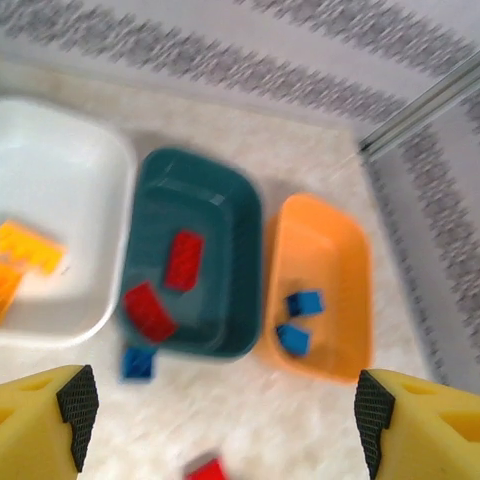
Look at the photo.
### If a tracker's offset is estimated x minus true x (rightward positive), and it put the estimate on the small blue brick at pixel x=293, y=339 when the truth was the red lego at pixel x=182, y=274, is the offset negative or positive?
positive

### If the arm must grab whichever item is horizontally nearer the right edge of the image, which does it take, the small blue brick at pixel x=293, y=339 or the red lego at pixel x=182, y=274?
the small blue brick

